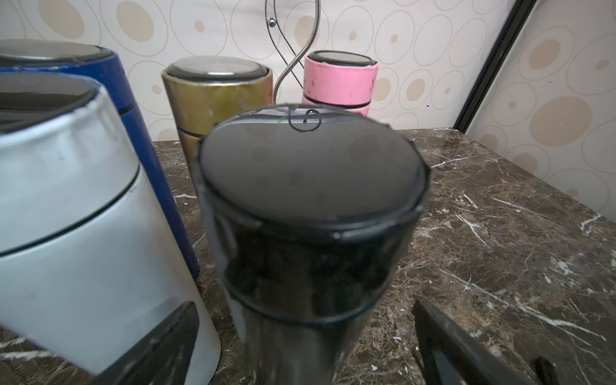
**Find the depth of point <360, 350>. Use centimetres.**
21.6 cm.

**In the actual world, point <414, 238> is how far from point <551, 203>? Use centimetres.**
32.9 cm.

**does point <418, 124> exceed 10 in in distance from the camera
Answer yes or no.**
Yes.

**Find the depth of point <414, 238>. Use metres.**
0.330 m.

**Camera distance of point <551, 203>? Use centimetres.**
42.0 cm.

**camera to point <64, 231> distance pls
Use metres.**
0.065 m.

